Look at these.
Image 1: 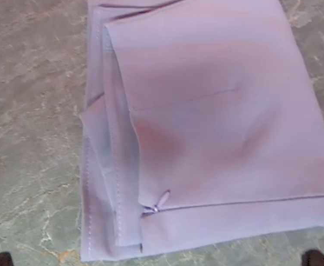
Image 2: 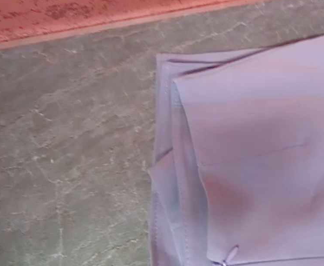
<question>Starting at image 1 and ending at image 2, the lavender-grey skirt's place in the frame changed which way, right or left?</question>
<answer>right</answer>
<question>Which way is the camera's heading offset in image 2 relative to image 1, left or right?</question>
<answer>left</answer>
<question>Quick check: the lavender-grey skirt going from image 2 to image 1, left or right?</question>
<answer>left</answer>
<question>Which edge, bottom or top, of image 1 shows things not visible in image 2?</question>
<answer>bottom</answer>
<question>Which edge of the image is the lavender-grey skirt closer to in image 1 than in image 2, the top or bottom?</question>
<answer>top</answer>
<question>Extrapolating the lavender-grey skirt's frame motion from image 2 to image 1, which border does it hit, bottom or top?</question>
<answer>top</answer>
